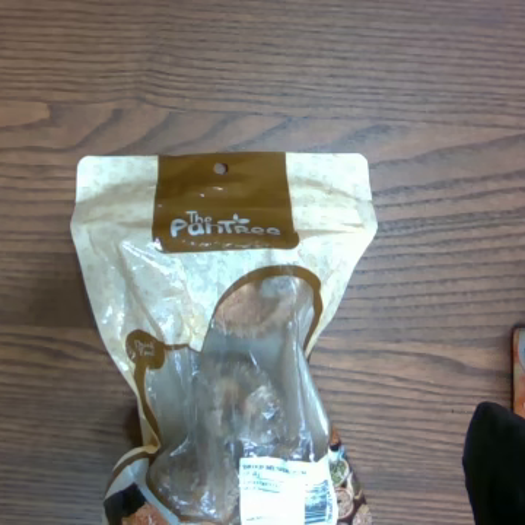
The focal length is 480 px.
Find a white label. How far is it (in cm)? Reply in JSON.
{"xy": [288, 490], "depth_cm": 22.9}
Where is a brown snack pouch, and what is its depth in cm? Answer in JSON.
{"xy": [223, 238], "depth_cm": 22.7}
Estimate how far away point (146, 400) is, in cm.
24.6
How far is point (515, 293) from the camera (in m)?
0.259
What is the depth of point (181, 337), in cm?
22.9
